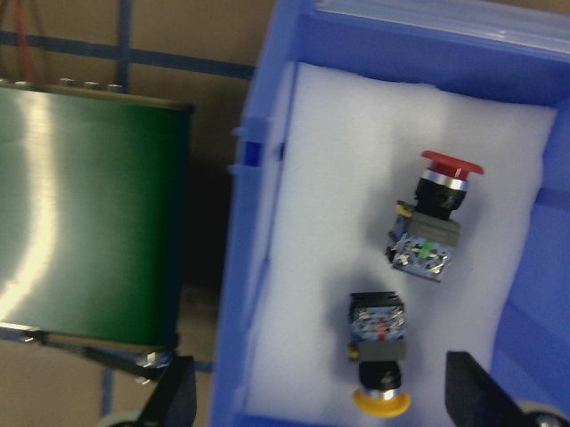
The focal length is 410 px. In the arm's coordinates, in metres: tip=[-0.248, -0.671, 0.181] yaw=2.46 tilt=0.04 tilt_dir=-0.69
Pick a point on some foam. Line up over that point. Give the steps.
Foam: pixel (361, 131)
Going straight down, the gripper lands at: (310, 264)
Offset right in the picture ~ 0.038 m
Offset up in the picture ~ 0.101 m
Picture right, in the arm's axes = (cos(yaw), sin(yaw)) = (cos(2.46), sin(2.46)) = (-0.777, 0.630)
Picture up, in the arm's axes = (-sin(yaw), cos(yaw)) = (-0.630, -0.777)
Move = offset right * picture right + offset up * picture up = 0.038 * (-0.777, 0.630) + 0.101 * (-0.630, -0.777) = (-0.093, -0.055) m
New position = tip + move = (-0.248, -0.671) + (-0.093, -0.055) = (-0.341, -0.726) m
Distance to move = sqrt((-0.093)**2 + (-0.055)**2) = 0.108 m
Lined up already (within 0.02 m)? 0.108 >= 0.02, so no
